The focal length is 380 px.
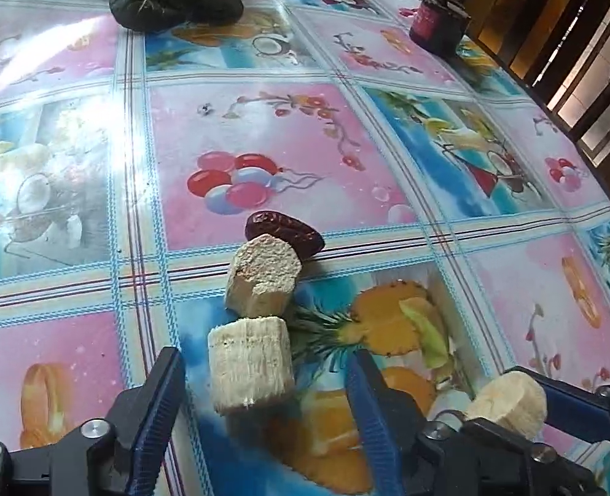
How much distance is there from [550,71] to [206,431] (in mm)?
2763

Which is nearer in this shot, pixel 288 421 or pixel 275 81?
pixel 288 421

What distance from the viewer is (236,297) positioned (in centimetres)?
13.6

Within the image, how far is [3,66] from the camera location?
189mm

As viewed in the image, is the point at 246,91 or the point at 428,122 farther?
the point at 428,122

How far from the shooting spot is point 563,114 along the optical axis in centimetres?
208.8

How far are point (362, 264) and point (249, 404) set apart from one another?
0.293 ft

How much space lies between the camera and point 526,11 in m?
0.982

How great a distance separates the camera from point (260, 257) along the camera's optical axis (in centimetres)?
13.8

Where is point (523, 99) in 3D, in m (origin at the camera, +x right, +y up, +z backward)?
(0.246, 0.166, -0.347)

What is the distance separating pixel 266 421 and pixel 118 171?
0.434 feet

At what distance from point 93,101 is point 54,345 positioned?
15.0cm

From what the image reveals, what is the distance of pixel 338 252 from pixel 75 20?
29.6 cm

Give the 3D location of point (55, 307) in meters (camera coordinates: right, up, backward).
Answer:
(-0.095, -0.022, -0.121)

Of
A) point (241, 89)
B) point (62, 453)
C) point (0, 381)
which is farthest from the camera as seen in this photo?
point (241, 89)

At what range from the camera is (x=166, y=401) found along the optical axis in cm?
9.1

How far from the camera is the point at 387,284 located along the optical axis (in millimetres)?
170

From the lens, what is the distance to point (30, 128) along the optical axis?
0.548 ft

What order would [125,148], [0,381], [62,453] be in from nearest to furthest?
[62,453]
[0,381]
[125,148]

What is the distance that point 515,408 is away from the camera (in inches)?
4.25

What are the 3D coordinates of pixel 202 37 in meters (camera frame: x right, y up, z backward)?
(-0.076, 0.168, -0.259)

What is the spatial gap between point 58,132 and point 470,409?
0.784 ft
